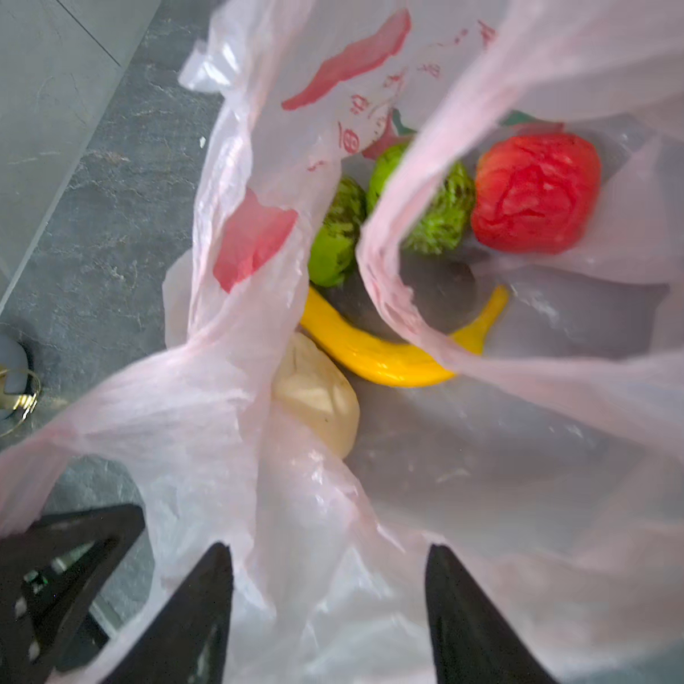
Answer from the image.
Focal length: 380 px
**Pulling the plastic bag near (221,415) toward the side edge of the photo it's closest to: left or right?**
left

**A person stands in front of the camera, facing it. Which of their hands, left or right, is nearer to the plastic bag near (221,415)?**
right

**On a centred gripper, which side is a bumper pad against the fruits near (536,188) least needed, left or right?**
left

